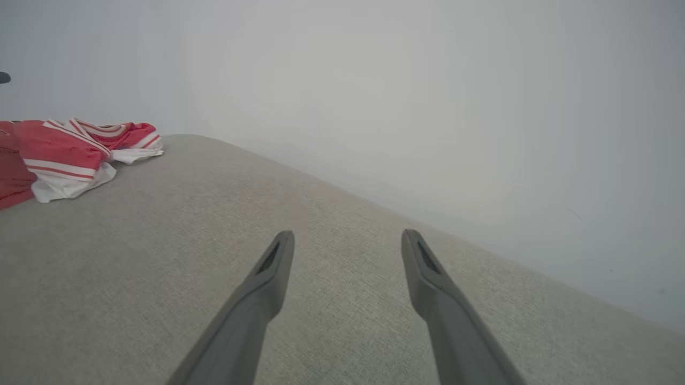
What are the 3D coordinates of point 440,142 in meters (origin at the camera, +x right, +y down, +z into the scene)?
(0.157, -0.079, 0.421)

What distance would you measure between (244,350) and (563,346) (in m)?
0.26

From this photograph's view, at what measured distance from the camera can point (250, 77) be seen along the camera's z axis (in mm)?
575

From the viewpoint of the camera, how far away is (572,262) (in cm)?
38.8

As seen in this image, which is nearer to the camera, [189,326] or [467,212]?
[189,326]

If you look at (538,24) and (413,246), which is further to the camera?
(538,24)

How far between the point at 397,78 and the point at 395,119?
2.50 inches

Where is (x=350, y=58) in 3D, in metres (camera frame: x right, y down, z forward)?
(0.015, -0.222, 0.438)

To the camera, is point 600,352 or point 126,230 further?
point 126,230

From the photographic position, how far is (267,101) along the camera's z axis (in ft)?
1.90

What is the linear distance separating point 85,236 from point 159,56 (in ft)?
2.12

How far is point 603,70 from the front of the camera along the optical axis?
0.947ft

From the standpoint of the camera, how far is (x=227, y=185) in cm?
36.1

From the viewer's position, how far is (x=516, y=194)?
0.39 m

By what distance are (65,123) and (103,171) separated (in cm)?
10.2

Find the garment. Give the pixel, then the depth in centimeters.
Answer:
[65,155], 31.3 centimeters

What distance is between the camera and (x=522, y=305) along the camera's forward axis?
0.24 m

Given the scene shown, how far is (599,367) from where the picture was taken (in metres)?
0.19
